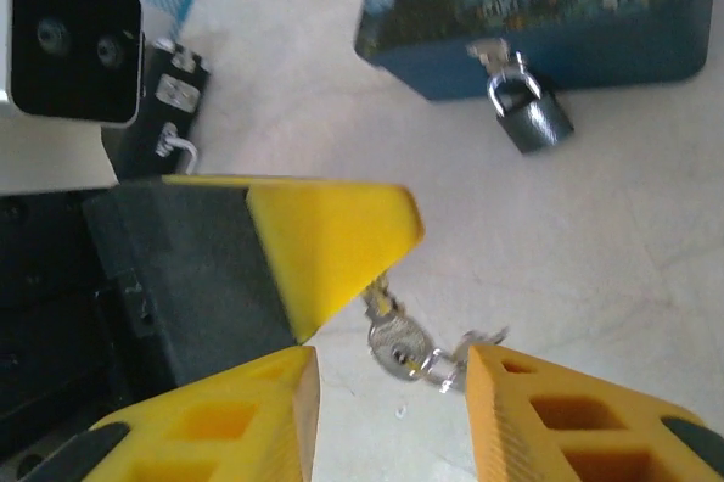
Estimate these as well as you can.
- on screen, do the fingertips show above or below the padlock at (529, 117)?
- In the photo, the fingertips are below the padlock at (529, 117).
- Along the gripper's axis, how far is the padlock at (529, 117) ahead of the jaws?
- Around 17.9 cm forward.
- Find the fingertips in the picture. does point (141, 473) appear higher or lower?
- Point (141, 473) is lower in the picture.
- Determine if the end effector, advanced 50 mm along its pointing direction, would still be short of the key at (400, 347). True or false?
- False.
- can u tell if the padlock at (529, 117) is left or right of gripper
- Confirmed: right.
